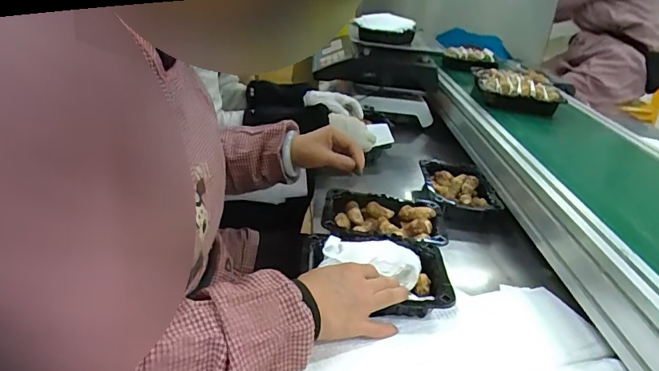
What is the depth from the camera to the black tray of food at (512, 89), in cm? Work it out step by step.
Edge pixels: (474, 84), (564, 99)
Physical span parallel to the image plane ≈ 22.6 cm
Apparent span = √((564 - 474)² + (99 - 84)²) = 91 px
Focal length ≈ 450 px
Depth = focal length · physical span / apparent span = 450 · 22.6 / 91 = 111.8 cm
